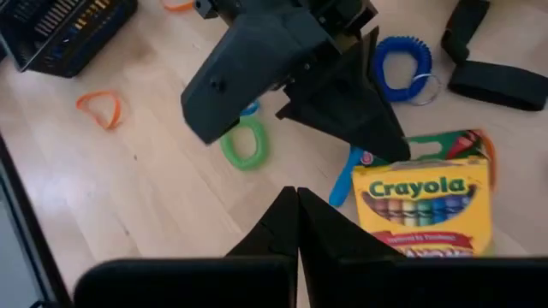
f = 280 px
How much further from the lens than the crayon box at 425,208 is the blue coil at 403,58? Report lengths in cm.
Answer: About 4.2 cm.
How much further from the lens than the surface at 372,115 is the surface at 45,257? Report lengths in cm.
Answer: About 14.3 cm.
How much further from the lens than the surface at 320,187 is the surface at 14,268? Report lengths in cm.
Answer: About 8.5 cm.
